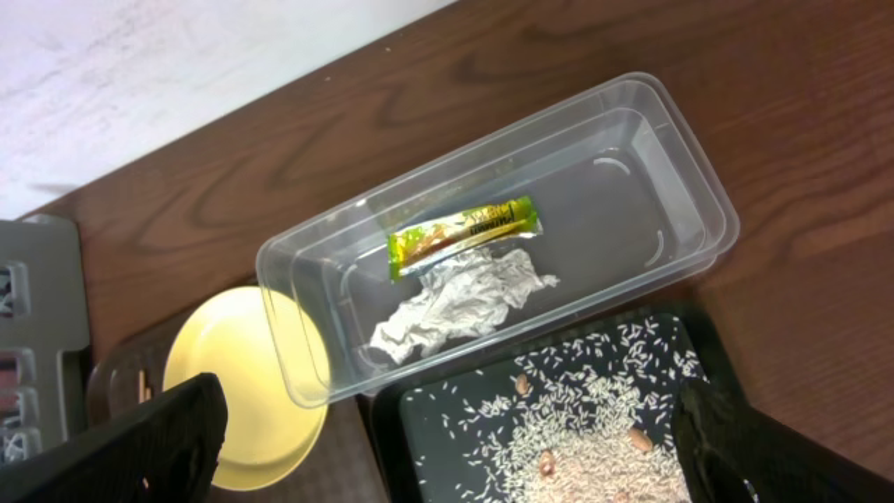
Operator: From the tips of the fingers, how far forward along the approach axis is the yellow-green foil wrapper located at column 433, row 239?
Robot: That'd be 0.294 meters.
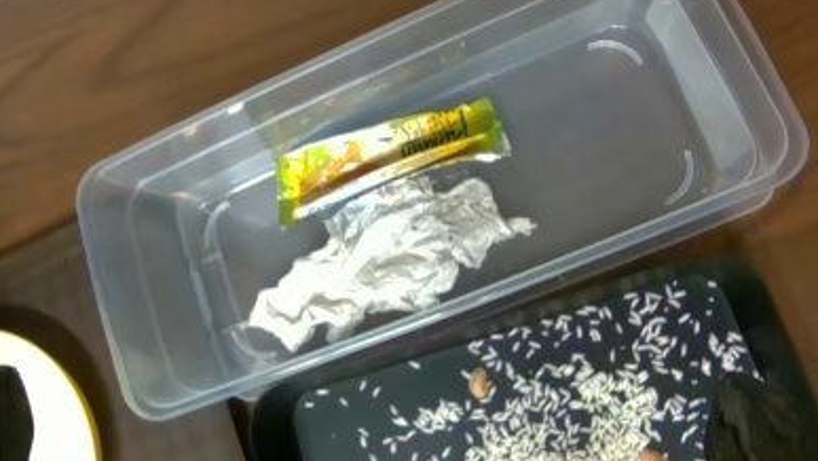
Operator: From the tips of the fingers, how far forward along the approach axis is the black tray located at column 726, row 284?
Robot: That'd be 0.229 meters.
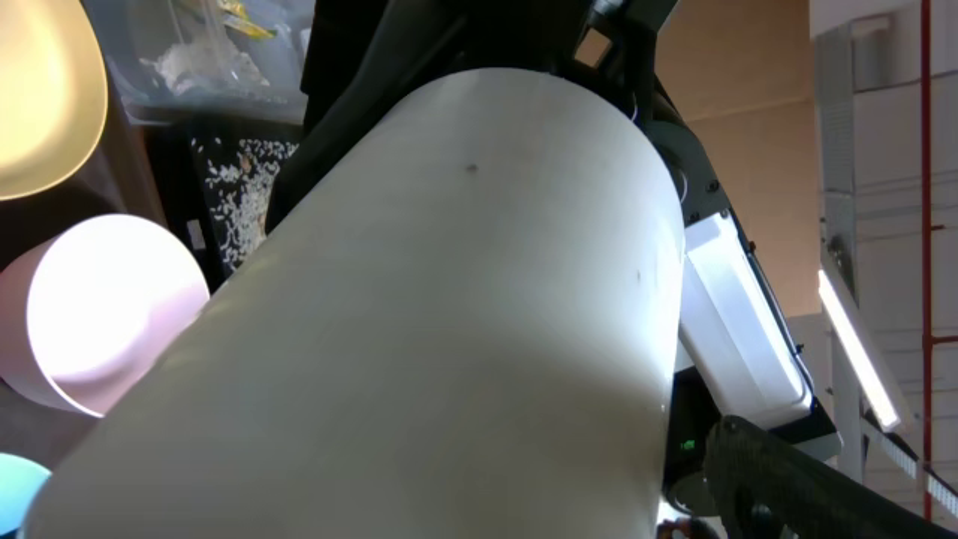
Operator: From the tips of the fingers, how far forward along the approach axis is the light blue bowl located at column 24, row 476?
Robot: That'd be 0.086 meters.
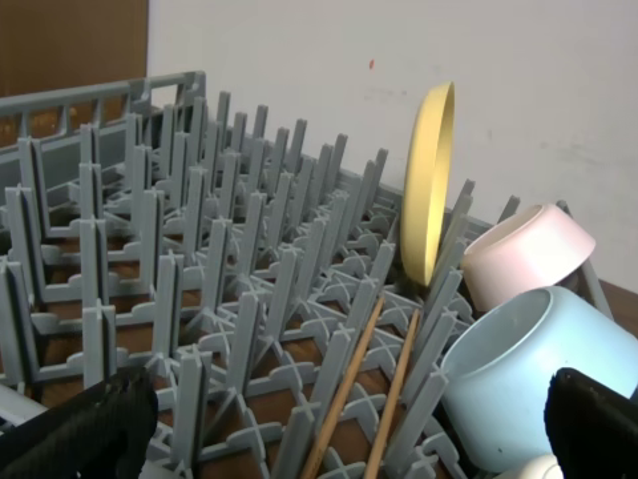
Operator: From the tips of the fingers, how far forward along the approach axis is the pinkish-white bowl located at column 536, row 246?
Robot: That'd be 0.233 meters.
